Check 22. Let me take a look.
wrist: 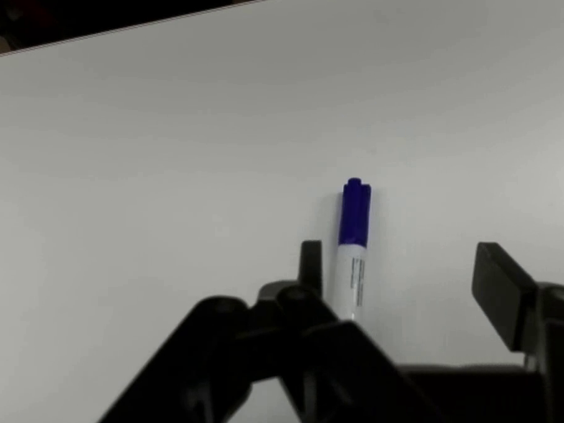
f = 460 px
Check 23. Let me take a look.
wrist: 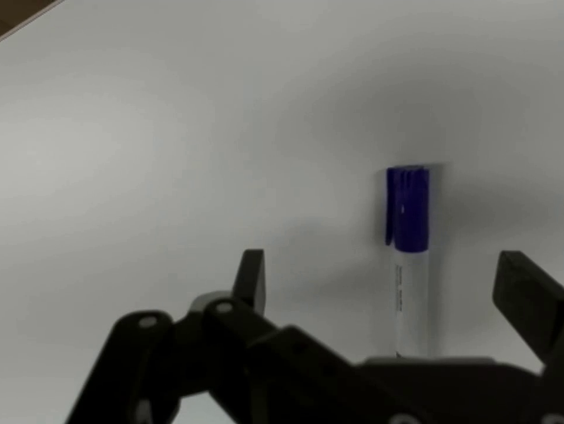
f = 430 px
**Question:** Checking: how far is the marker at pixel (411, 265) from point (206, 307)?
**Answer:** Estimated: 12 cm.

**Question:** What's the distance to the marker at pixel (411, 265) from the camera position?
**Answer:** That's 20 cm.

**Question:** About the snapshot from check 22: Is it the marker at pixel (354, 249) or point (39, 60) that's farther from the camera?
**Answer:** It would be point (39, 60).

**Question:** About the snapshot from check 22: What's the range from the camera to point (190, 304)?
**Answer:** I'd say 25 cm.

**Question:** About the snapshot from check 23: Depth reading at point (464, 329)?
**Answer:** It's roughly 21 cm from the lens.

